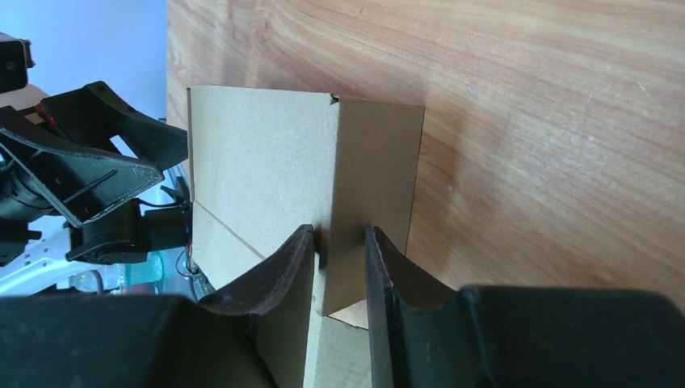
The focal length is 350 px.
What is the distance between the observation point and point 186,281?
0.659 metres

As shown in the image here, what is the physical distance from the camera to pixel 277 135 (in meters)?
0.163

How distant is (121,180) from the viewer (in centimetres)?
26.7

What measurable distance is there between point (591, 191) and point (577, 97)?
29 mm

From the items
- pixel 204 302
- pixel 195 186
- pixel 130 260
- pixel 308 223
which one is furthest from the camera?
pixel 130 260

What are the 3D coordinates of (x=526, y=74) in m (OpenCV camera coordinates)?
(0.065, -0.040, 0.119)

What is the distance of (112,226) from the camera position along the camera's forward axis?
1.452ft

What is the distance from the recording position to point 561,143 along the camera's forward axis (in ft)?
0.367

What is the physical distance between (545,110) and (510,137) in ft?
0.049

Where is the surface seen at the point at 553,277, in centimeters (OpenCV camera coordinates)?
(7.4, 2.9, 11.8)

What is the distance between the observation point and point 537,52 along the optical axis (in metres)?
0.115

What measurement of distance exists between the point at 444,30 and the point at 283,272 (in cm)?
11.8

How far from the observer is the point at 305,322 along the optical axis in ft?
0.379

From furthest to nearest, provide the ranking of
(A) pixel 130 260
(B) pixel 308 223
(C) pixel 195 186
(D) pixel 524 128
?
(A) pixel 130 260
(C) pixel 195 186
(B) pixel 308 223
(D) pixel 524 128

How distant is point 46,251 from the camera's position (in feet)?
1.451

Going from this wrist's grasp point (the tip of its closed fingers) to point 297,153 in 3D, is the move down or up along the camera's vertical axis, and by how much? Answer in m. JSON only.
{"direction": "up", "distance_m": 0.035}

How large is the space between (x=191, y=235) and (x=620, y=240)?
20.35 inches

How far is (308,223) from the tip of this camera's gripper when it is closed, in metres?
0.009

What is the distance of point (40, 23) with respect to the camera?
1.794ft

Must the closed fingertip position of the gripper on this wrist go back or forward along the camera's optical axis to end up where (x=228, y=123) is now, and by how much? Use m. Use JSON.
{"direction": "forward", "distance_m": 0.058}

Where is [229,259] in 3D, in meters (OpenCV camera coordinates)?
(-0.070, 0.043, 0.223)

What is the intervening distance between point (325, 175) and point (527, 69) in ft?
0.264

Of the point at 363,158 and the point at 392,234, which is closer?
the point at 363,158

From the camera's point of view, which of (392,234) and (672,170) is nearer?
(672,170)

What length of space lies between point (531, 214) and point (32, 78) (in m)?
0.769

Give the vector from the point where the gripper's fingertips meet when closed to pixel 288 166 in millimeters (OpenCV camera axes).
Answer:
(-17, -29, 8)

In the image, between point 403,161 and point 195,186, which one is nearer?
point 403,161
